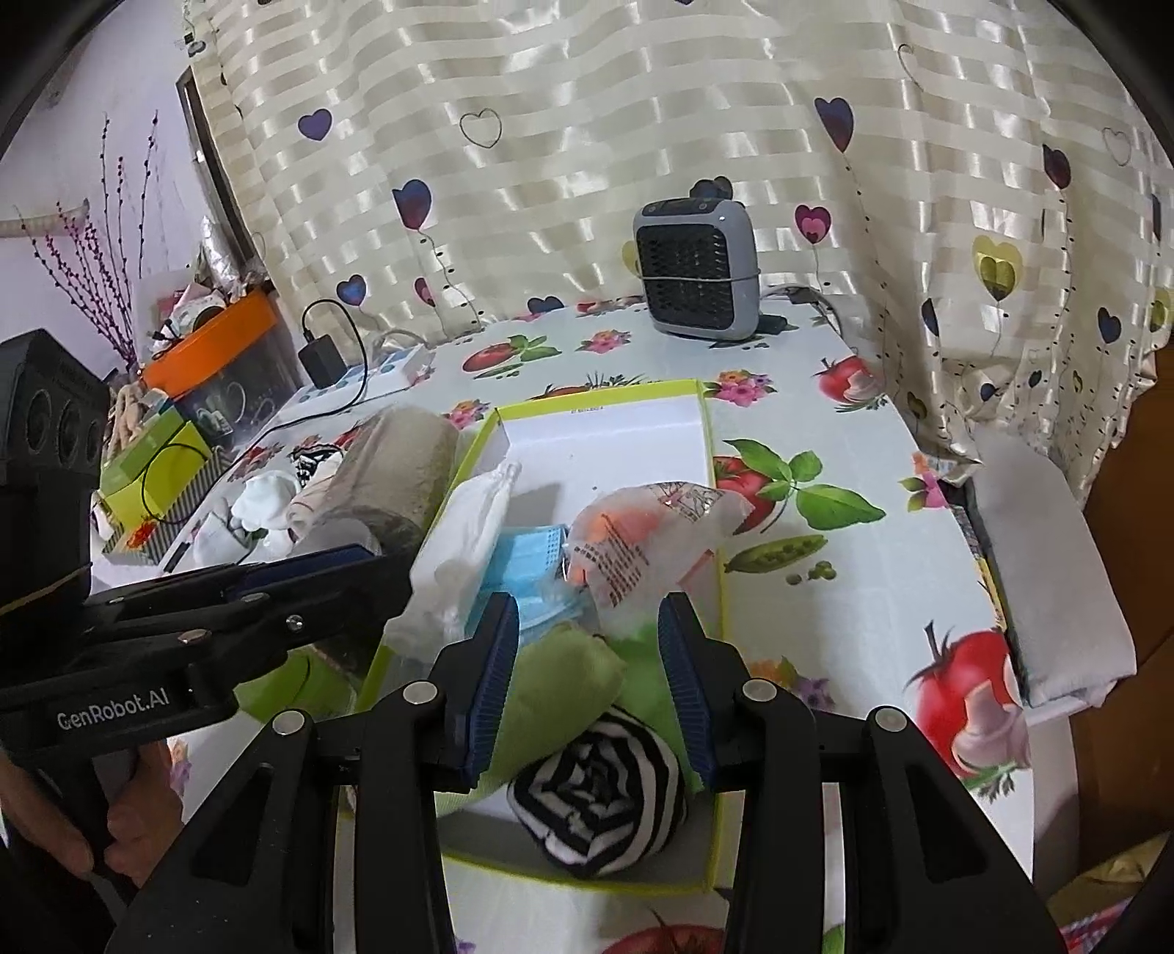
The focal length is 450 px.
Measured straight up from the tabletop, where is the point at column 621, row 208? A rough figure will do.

Its height is 12 centimeters.

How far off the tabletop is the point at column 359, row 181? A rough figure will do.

It's 27 centimeters up.

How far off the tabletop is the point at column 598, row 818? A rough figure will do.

It's 3 centimeters up.

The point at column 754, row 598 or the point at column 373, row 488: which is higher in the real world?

The point at column 373, row 488 is higher.

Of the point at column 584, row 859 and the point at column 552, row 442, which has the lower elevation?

It's the point at column 552, row 442.

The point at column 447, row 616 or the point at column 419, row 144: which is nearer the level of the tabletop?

It's the point at column 447, row 616.

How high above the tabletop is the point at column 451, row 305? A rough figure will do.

It's 5 centimeters up.

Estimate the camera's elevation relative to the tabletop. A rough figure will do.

The camera is at 18 centimeters.

